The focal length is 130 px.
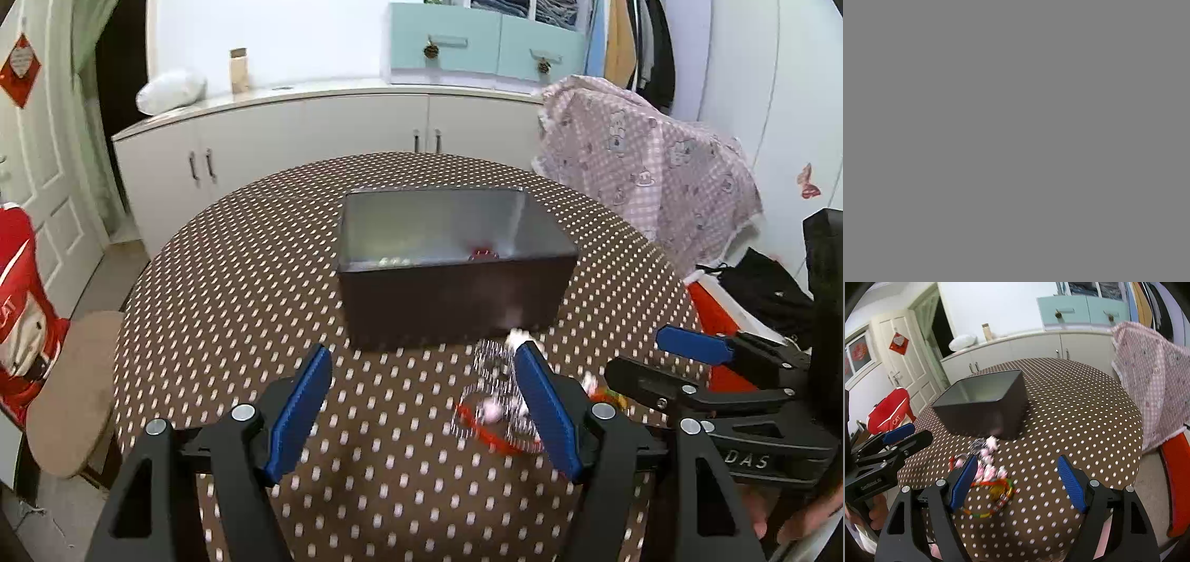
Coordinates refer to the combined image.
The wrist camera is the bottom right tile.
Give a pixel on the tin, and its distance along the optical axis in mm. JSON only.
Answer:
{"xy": [983, 407], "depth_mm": 155}

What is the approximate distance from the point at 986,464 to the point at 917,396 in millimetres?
2046

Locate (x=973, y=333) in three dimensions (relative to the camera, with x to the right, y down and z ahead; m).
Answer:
(-0.527, -1.060, 1.268)

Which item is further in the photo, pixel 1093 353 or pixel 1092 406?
pixel 1093 353

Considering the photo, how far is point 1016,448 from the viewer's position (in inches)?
6.82

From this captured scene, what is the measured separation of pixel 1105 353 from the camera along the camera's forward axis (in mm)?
704

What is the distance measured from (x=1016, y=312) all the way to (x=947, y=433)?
1.380 m

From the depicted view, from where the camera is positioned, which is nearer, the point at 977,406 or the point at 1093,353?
the point at 977,406

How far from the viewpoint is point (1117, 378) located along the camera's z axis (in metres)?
0.791

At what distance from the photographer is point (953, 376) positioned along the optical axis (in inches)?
47.29

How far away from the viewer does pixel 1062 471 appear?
101 millimetres

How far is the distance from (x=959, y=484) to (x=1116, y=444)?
0.176 m

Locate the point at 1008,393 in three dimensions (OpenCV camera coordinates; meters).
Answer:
(-0.011, -0.034, 0.156)

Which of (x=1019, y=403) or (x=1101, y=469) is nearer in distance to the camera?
(x=1101, y=469)

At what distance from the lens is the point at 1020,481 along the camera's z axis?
0.451 ft

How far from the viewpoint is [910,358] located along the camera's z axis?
133.5 cm

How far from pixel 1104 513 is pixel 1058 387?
9.84 inches

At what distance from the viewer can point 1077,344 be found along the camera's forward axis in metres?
0.739

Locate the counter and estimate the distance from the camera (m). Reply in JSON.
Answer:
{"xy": [1071, 403], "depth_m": 0.216}
